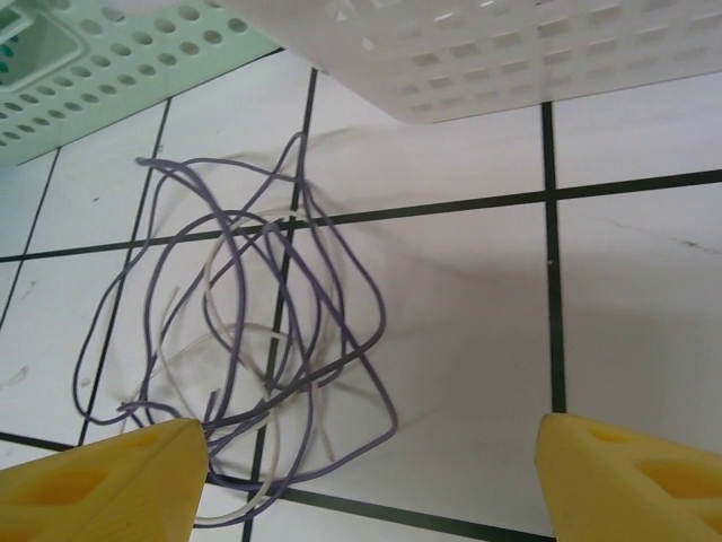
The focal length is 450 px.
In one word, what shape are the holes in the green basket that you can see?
Oval

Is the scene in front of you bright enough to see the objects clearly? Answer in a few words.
Yes, it's well lit.

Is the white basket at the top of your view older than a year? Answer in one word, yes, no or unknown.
Unknown; I can't tell its age from the photo.

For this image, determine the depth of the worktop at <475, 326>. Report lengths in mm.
140

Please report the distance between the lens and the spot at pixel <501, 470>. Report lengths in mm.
124

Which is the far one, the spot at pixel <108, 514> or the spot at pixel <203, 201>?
spot at pixel <203, 201>

